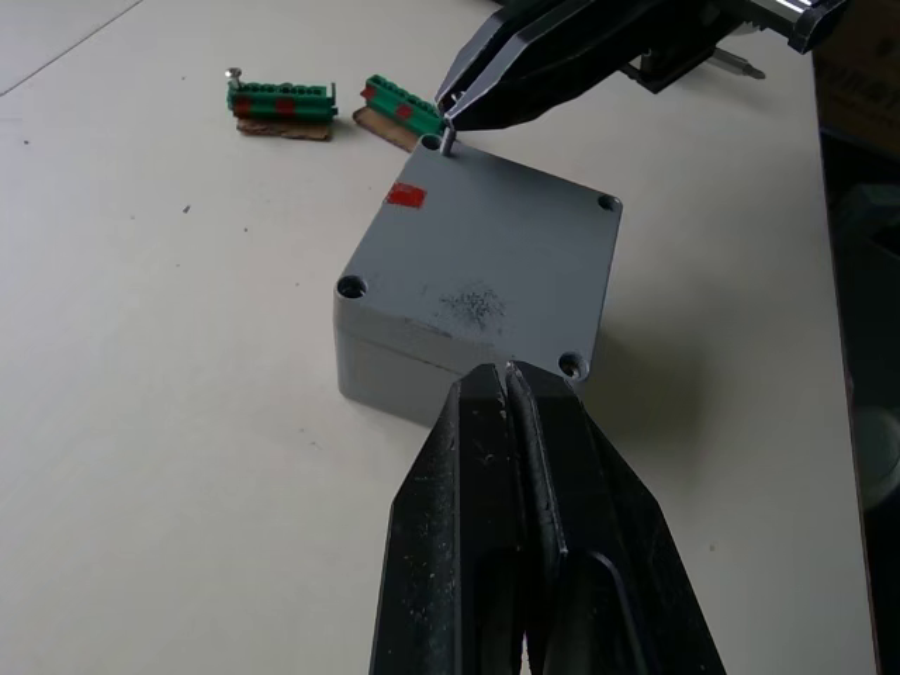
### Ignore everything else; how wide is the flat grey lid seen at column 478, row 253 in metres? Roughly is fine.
0.07 m

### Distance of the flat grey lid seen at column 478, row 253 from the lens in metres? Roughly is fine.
0.16 m

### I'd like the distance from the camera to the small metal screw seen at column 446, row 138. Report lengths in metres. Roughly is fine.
0.18 m

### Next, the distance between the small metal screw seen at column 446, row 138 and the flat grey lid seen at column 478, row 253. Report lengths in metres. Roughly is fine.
0.04 m

